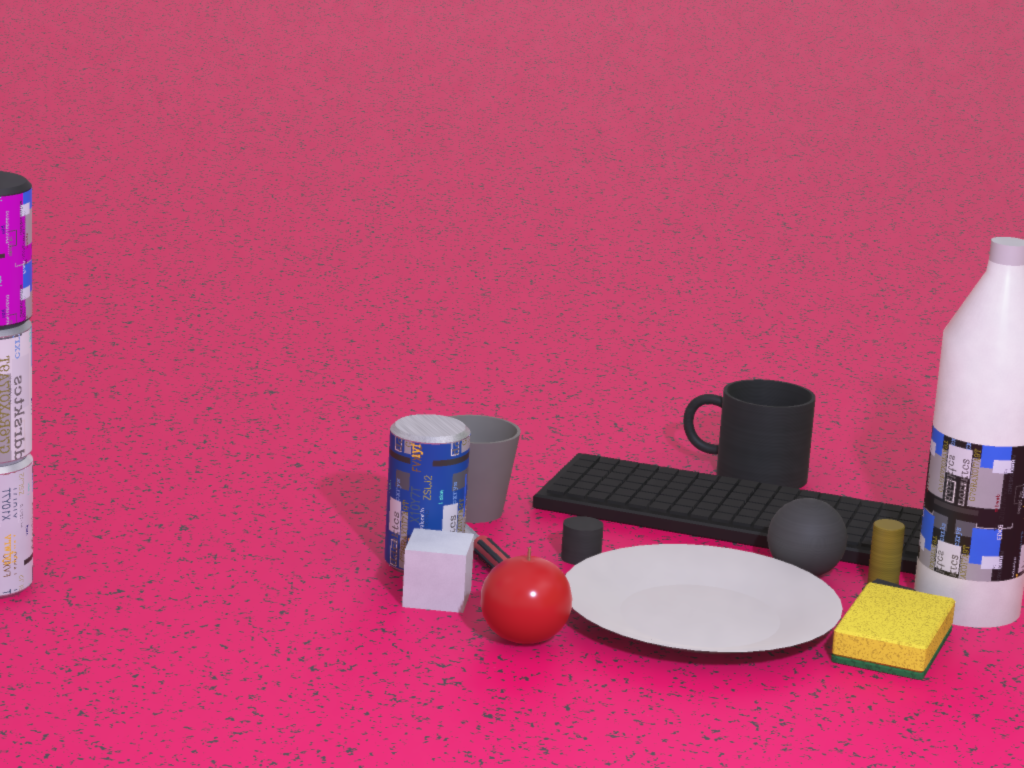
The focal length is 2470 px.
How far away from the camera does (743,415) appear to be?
89.20 inches

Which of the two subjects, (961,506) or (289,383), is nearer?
(961,506)

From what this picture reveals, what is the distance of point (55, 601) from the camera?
1940 mm

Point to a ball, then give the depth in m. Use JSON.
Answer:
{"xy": [808, 535], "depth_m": 2.043}

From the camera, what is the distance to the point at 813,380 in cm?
262.5

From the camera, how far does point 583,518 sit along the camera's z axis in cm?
209.4

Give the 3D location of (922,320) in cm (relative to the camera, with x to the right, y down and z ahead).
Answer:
(47.9, -7.4, 287.9)

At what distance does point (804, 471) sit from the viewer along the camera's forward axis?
2294mm

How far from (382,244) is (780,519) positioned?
1.124 m

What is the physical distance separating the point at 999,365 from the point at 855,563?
26.5 centimetres

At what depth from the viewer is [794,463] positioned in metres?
2.278

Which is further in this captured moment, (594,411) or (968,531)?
(594,411)

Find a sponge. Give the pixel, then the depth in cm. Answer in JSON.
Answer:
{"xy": [893, 631], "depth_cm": 190.5}

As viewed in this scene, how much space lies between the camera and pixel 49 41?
4.302m

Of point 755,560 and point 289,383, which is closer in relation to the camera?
point 755,560

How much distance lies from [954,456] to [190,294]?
1119 millimetres

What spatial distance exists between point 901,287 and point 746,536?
95.4 centimetres

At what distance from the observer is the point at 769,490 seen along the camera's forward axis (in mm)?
2234

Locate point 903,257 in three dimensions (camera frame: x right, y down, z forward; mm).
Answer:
(502, -162, 3165)
